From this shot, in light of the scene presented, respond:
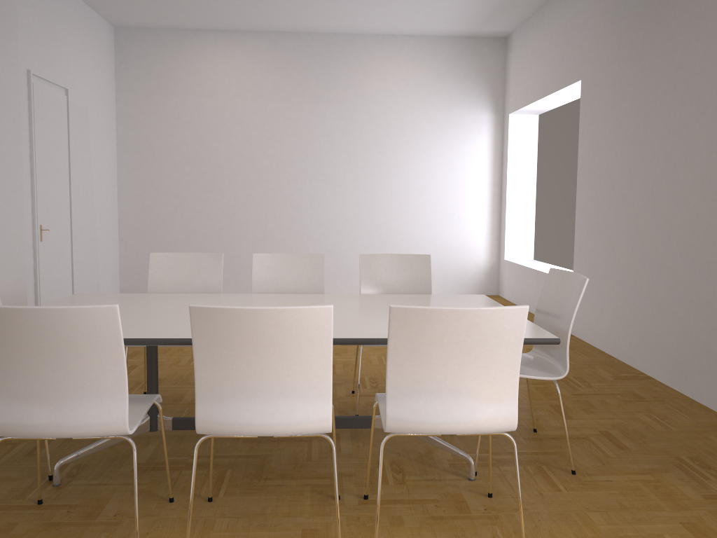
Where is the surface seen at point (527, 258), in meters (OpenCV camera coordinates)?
(2.29, 0.03, 8.40)

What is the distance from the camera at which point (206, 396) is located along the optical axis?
2.13 meters

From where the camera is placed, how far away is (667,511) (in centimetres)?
259

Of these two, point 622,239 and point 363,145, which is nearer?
point 622,239

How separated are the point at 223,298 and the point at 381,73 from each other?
564cm

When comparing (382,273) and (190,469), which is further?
(382,273)

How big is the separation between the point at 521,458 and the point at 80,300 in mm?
2461

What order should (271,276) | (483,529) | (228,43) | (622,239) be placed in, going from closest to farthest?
(483,529)
(271,276)
(622,239)
(228,43)

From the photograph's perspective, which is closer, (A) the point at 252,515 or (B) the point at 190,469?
(A) the point at 252,515

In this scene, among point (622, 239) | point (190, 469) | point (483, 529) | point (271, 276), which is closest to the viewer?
point (483, 529)

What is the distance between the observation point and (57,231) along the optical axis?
20.9 ft

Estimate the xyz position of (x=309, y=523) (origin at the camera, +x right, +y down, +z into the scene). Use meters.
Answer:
(-0.19, 1.06, 2.45)

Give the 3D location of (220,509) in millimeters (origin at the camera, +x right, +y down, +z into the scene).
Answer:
(-570, 1044, 2557)

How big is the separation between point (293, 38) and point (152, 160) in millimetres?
2468

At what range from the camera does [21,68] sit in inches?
221

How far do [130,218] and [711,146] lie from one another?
270 inches

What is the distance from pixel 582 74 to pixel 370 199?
337 cm

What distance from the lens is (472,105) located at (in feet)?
27.6

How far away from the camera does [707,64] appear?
396cm

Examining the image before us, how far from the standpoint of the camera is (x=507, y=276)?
27.1 feet

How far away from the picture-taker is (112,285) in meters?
8.08

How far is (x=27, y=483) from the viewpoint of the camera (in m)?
2.77

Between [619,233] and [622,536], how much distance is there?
3226 mm
